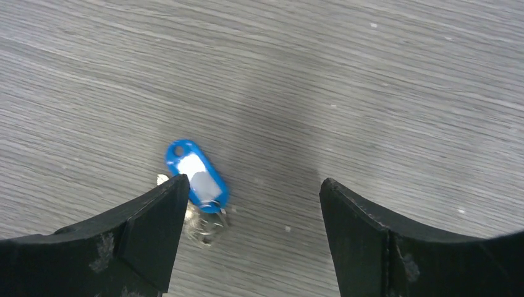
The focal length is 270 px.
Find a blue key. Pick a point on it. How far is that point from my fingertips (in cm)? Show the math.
Where the fingertips would meet: at (253, 184), depth ≈ 14.9 cm
Blue key: at (186, 160), depth ≈ 15.7 cm
Forward = object depth - fingertip depth = 15.7 - 14.9 = 0.8 cm
Right of the fingertips ≈ -4.0 cm
Down from the fingertips ≈ -1.3 cm
Total distance = √(forward² + right² + down²) = √(0.8² + (-4.0)² + (-1.3)²) = 4.3 cm
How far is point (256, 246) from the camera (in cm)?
16.2
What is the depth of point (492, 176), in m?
0.157
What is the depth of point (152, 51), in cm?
16.0
